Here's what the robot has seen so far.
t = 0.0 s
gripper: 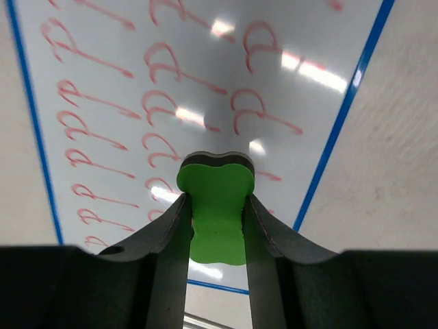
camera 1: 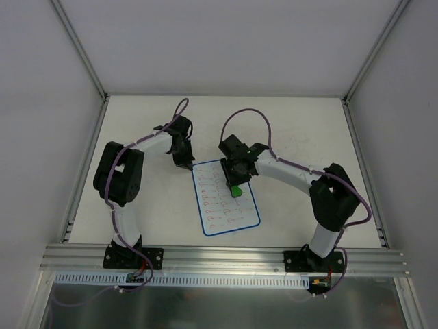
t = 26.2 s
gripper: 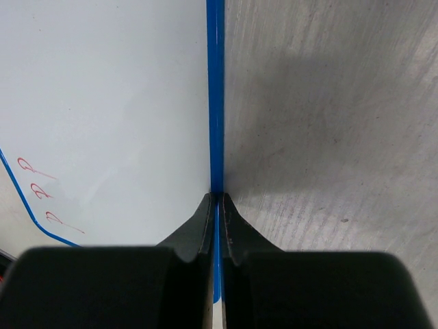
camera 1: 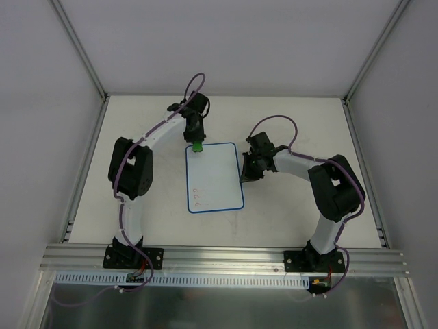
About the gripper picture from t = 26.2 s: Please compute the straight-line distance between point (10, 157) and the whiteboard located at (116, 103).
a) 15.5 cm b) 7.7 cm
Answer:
a) 15.5 cm
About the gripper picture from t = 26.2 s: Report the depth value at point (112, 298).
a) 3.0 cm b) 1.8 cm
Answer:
a) 3.0 cm
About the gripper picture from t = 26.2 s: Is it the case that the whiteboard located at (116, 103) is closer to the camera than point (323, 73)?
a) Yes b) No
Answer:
b) No
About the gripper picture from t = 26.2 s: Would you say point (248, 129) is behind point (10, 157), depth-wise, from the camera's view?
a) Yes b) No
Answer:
b) No
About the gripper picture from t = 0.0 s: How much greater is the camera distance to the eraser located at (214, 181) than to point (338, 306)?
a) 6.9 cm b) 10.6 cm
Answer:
b) 10.6 cm
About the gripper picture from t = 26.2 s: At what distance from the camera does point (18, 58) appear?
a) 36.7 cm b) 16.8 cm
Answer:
b) 16.8 cm
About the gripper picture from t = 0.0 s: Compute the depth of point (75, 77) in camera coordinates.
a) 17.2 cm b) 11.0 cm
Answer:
a) 17.2 cm
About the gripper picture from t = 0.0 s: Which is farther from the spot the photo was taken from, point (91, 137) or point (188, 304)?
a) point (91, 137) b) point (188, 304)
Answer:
b) point (188, 304)
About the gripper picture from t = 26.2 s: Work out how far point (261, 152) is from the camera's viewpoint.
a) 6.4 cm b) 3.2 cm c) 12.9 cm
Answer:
c) 12.9 cm
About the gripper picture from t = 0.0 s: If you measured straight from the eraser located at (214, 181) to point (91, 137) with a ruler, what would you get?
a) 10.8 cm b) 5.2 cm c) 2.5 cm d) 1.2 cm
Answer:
a) 10.8 cm
